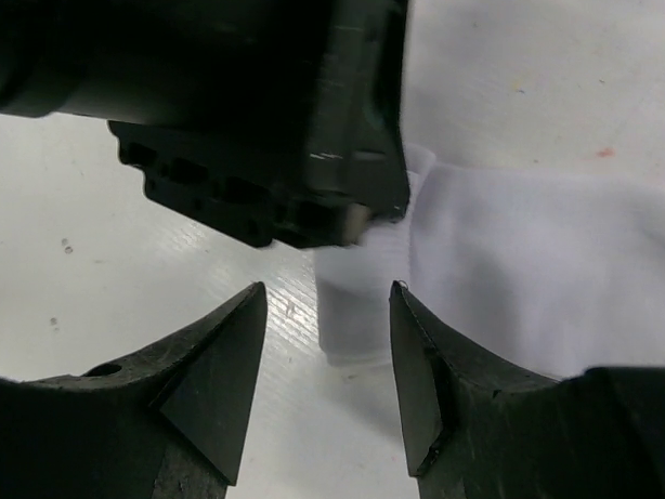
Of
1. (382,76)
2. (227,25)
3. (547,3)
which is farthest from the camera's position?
(547,3)

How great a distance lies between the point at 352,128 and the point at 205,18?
1.30 inches

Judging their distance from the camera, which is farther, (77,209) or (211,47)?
(77,209)

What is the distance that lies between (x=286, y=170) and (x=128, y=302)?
0.571ft

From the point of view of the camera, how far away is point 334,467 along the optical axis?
7.62 inches

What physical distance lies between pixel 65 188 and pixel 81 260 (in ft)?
0.132

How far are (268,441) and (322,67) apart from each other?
0.178 metres

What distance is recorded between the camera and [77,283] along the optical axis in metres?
0.227

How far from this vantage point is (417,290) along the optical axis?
18.8cm

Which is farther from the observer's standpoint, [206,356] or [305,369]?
[305,369]

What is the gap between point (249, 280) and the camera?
0.206m

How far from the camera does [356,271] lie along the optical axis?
7.37 inches

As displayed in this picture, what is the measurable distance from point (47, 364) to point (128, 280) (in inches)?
2.62

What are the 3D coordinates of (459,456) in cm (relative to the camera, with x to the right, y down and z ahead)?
(1.9, 3.0, 6.2)

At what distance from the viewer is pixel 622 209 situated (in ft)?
0.561

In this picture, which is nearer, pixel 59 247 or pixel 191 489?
pixel 191 489

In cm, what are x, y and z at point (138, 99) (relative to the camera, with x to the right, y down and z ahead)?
(-3.2, -2.5, 7.1)

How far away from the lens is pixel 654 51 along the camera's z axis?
0.559 feet

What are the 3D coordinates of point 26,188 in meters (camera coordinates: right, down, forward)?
(-0.170, -0.034, 0.237)

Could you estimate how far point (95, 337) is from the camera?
0.734ft

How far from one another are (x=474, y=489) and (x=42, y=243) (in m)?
0.251

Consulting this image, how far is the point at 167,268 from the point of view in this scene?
21.6 cm

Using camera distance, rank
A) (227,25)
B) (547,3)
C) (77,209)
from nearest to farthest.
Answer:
(227,25)
(547,3)
(77,209)
